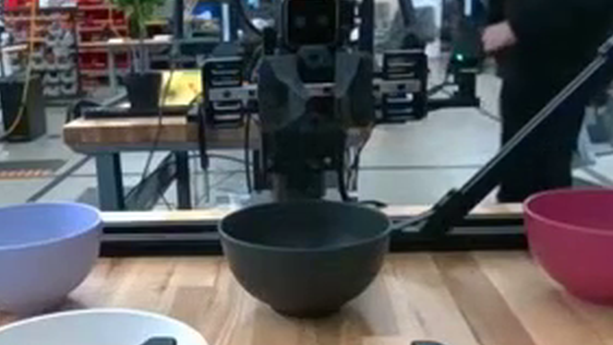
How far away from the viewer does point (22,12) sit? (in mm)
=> 4920
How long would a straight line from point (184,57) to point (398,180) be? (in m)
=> 1.460
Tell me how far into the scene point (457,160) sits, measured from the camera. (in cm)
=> 367.0
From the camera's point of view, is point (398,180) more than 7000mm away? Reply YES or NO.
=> NO
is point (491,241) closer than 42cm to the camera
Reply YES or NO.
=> NO
